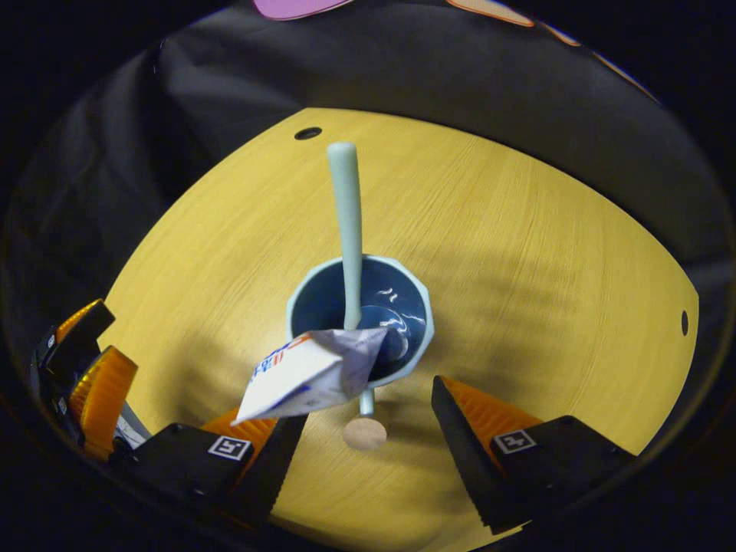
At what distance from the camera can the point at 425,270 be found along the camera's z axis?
0.25 meters

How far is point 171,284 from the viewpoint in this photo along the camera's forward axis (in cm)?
28.1

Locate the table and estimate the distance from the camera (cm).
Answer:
(529,253), 23.9 cm

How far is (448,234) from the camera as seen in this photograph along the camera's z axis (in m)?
0.26

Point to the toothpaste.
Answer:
(307,372)

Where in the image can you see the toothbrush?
[346,222]

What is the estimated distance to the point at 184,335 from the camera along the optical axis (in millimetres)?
242

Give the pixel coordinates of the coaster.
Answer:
[365,433]

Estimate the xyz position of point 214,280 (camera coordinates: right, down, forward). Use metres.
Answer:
(-0.197, 0.006, 0.272)

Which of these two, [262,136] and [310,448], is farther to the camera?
[262,136]

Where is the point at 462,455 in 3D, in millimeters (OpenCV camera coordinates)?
(41, 88, 73)

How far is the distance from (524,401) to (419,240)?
0.728 ft

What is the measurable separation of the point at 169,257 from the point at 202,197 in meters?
0.15

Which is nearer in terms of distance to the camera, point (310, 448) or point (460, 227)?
point (310, 448)

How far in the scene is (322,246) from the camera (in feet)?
0.90

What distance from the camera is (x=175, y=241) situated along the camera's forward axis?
322mm

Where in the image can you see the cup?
(358, 313)

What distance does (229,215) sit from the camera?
0.32 m

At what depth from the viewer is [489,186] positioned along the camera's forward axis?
292 mm

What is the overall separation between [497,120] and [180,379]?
0.65 m

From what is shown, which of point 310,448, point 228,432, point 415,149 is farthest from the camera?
point 415,149

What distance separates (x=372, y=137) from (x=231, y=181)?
0.27 meters
